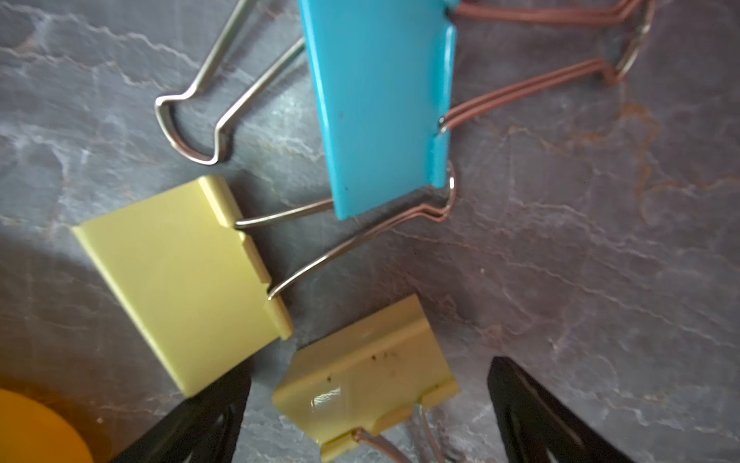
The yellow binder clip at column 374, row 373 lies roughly 16 millimetres from the fingertips.
